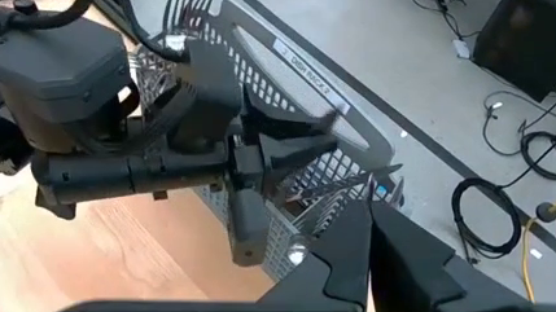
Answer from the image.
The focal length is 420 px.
Question: i need the depth for point x=477, y=127
Report lengths in feet.
Answer: 6.2

Question: i need the depth for point x=314, y=23
Report lengths in feet.
Answer: 7.1

Question: i need the depth for point x=284, y=229
Report lengths in feet.
Answer: 1.2

